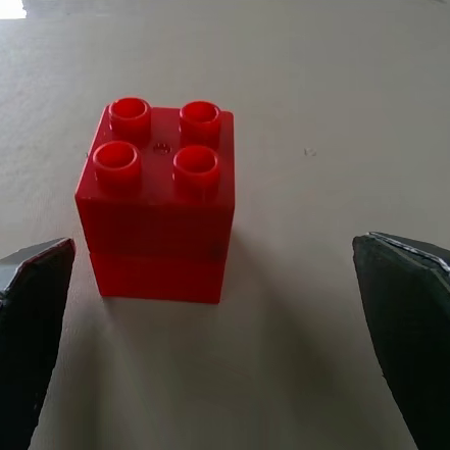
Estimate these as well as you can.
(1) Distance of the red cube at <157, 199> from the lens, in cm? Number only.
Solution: 8.5
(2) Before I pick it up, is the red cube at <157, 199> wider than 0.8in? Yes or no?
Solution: Yes.
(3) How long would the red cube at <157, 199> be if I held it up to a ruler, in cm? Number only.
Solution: 5.0
